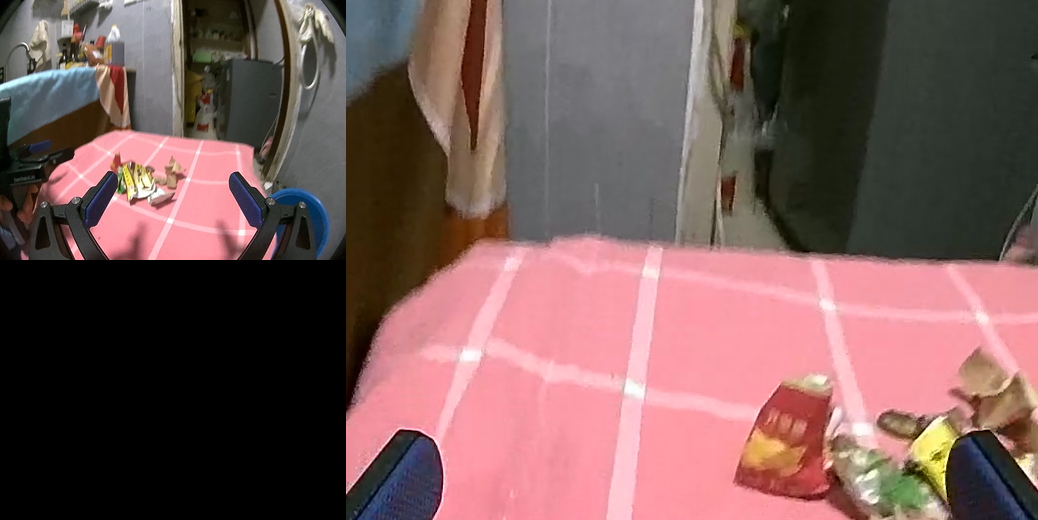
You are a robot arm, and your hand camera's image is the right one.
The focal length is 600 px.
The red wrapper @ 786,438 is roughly 0.029 metres across.
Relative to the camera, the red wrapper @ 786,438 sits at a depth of 0.216 metres.
